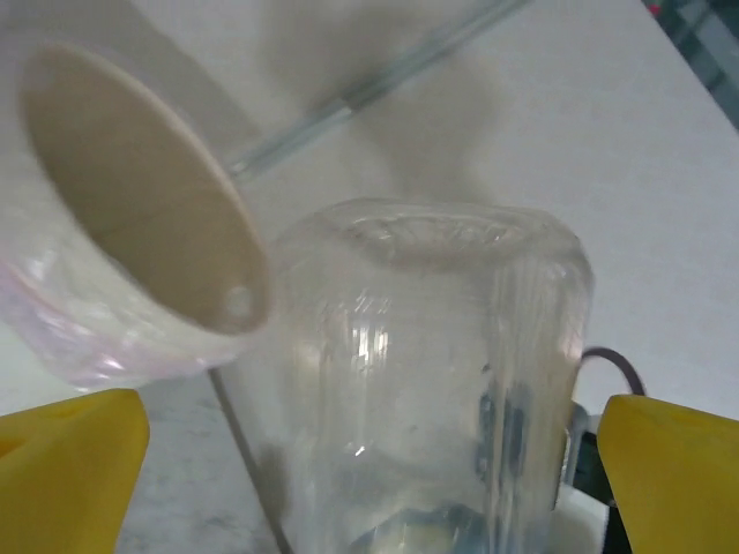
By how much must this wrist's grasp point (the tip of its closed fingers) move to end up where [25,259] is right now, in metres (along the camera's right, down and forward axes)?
(-0.186, -0.038, 0.146)

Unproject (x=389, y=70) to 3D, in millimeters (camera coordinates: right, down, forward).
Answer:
(39, -363, 802)

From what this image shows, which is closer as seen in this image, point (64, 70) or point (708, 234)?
point (64, 70)

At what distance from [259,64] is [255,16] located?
3.36 inches

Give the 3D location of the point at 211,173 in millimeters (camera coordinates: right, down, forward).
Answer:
(-168, -109, 484)

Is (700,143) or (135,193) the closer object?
(135,193)

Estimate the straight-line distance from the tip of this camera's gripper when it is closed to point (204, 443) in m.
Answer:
0.698

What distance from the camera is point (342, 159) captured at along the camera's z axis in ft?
2.741

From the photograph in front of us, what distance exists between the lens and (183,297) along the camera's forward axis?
1.582 ft

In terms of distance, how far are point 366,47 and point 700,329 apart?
0.677 metres

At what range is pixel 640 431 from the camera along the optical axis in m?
0.083

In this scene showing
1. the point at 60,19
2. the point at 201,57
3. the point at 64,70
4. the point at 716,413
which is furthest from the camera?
the point at 716,413

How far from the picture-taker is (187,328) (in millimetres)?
292

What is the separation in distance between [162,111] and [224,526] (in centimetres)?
56.4

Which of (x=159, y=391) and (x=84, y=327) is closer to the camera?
(x=84, y=327)

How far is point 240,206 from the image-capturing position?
494 mm

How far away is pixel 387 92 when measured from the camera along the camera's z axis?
0.824 metres

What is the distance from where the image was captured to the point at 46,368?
0.931 ft

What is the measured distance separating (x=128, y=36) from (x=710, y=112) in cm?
82.5

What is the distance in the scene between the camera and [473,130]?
77.8cm

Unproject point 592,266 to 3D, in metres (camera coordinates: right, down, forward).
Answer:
(0.355, -0.014, 0.711)

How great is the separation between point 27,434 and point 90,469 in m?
0.012

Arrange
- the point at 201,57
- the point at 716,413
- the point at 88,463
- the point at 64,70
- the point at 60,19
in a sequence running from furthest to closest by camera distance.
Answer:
the point at 716,413
the point at 201,57
the point at 60,19
the point at 64,70
the point at 88,463

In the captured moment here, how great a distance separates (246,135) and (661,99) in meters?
0.688

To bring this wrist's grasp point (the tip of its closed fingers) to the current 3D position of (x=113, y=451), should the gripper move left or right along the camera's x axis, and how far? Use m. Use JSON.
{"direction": "left", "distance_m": 0.049}

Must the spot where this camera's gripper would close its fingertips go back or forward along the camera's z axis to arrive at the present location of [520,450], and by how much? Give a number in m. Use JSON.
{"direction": "forward", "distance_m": 0.105}

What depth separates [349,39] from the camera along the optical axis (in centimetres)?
70.0
